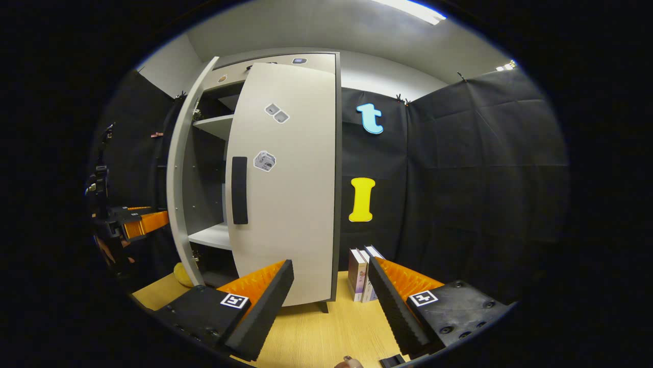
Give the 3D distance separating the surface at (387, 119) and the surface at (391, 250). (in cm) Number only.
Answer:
117
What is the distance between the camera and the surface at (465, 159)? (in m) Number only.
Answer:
0.64
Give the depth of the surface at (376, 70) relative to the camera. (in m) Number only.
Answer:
1.17
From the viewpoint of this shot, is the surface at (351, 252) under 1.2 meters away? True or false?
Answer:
true
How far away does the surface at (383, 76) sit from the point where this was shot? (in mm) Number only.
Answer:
1174
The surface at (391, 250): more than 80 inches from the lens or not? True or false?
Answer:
false
